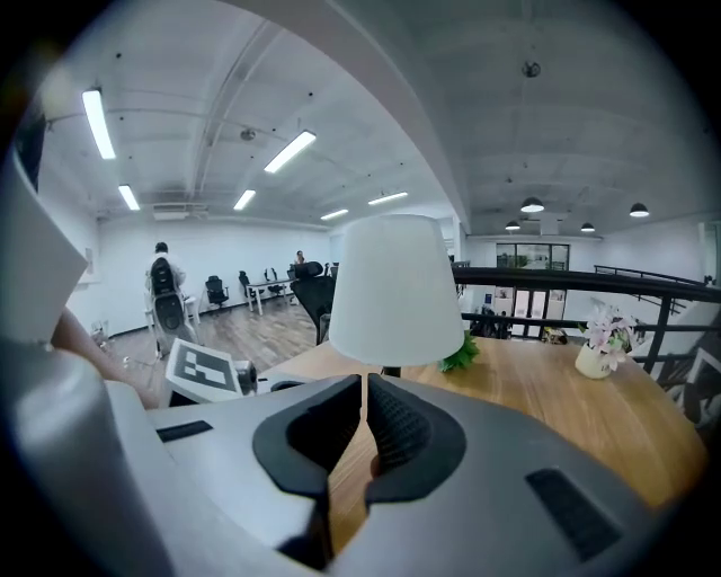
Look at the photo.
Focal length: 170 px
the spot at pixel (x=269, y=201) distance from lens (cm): 554.7
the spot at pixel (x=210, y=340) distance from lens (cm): 257.1
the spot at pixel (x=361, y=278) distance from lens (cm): 20.8
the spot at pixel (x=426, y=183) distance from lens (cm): 504.5
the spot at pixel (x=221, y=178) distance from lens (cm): 349.8
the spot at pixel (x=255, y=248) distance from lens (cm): 570.1
